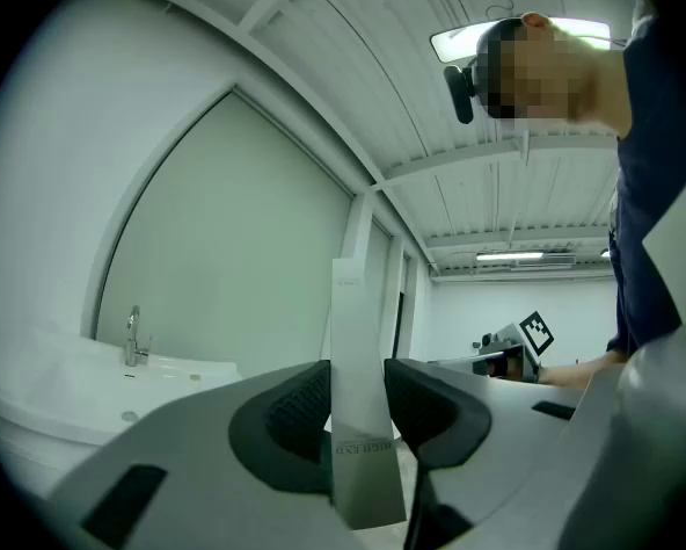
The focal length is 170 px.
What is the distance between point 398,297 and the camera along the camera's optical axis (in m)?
2.312

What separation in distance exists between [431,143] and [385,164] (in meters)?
0.560

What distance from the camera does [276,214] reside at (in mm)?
1195

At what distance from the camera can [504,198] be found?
162.4 cm

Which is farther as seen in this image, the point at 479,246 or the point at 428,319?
the point at 428,319

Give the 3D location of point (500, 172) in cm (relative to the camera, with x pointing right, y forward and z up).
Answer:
(169.4, 132.4, 113.9)

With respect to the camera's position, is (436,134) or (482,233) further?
(482,233)

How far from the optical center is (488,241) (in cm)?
232.6

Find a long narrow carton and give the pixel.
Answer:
(357,362)

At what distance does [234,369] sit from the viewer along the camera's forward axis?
0.789 m

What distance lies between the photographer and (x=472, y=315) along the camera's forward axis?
11.319ft

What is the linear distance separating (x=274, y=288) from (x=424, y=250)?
278.4cm

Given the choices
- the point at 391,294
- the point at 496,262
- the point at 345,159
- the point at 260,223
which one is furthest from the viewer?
the point at 496,262

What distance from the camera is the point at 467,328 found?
3.415m

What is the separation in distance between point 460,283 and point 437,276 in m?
0.661

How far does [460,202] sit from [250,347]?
2.797 meters

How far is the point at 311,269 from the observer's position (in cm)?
144.6

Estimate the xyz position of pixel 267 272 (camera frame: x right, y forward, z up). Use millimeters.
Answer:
(-513, 1141, 20)
